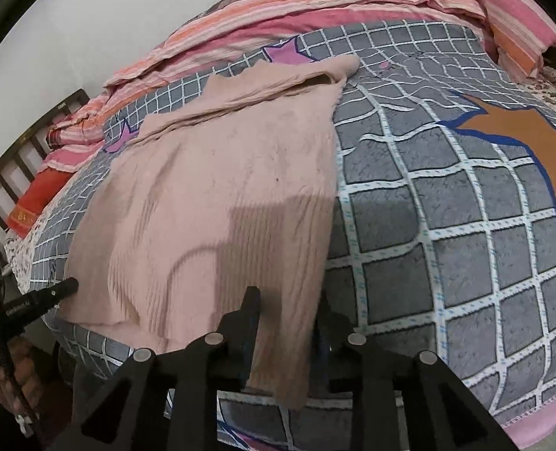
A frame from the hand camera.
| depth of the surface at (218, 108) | 28.6 cm |
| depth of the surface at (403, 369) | 6.0 cm |
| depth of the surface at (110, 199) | 22.2 cm |
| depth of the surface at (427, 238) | 10.1 cm |
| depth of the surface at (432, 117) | 13.3 cm |
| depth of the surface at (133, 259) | 16.4 cm |
